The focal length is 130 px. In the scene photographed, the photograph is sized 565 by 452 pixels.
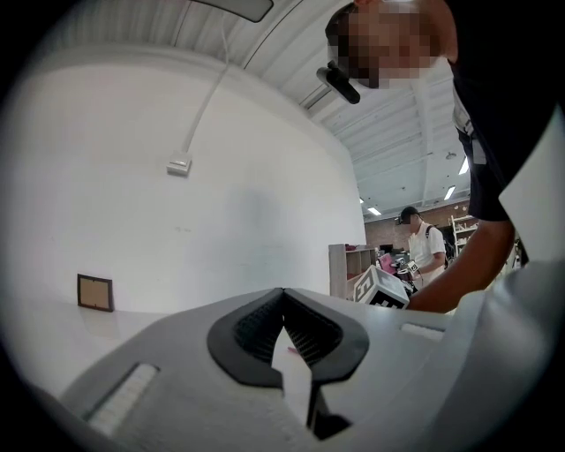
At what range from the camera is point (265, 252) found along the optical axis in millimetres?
679

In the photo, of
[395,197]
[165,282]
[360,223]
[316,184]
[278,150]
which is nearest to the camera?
[165,282]

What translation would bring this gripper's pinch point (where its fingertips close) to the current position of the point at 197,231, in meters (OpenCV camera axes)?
(-0.365, -0.019, 0.386)

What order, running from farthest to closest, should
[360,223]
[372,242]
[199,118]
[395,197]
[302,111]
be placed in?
[372,242], [395,197], [360,223], [302,111], [199,118]

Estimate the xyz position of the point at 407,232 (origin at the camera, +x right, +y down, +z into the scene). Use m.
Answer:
(5.609, 0.419, 4.732)

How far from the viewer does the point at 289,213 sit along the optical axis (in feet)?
2.782

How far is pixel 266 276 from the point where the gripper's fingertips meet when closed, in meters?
0.594

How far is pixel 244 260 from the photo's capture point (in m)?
0.601

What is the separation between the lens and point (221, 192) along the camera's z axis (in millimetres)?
592

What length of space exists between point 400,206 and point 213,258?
7.185 meters

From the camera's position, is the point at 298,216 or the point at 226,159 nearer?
the point at 226,159

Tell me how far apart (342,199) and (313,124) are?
103.6cm

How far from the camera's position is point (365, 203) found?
4.450 metres

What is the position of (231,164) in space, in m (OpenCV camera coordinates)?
(-0.276, -0.315, 0.652)

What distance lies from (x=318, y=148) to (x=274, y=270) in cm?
131.2

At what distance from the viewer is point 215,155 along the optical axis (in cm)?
60.1

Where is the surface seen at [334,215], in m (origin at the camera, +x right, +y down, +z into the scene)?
(0.485, -0.072, 1.224)

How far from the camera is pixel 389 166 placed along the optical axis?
248.6 cm

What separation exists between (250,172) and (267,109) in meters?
0.724

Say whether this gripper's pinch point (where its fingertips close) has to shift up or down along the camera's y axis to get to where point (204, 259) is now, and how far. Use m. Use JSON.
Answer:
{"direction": "down", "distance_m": 0.094}

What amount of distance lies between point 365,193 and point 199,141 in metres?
4.648

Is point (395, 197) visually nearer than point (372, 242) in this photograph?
Yes

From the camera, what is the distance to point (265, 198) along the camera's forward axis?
29.52 inches

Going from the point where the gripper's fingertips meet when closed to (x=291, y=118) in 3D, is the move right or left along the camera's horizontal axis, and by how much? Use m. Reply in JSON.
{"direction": "right", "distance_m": 0.076}

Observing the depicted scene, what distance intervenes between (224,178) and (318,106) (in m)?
1.596

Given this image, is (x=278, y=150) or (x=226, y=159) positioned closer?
(x=226, y=159)

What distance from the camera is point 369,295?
15.8 centimetres
